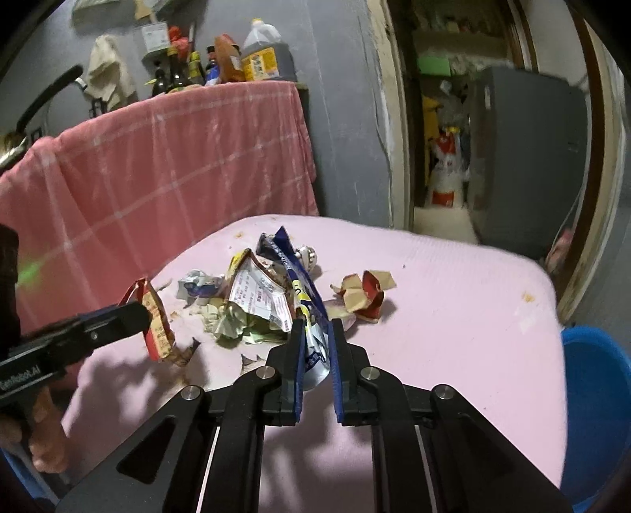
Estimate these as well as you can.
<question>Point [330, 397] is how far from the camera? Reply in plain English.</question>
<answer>The camera sees point [330, 397] at a depth of 12.9 cm.</answer>
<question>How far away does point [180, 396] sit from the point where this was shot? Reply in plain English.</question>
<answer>The distance from the camera to point [180, 396] comes out to 6.1 cm.</answer>
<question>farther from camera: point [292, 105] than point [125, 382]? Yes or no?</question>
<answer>yes</answer>
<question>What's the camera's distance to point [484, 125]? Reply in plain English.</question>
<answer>The range from the camera to point [484, 125] is 72.8 cm.</answer>
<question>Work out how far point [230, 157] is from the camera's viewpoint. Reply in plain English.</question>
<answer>In camera coordinates, point [230, 157] has a depth of 39.0 cm.</answer>
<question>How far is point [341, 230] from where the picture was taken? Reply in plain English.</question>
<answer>By my estimate, point [341, 230] is 30.2 cm from the camera.</answer>
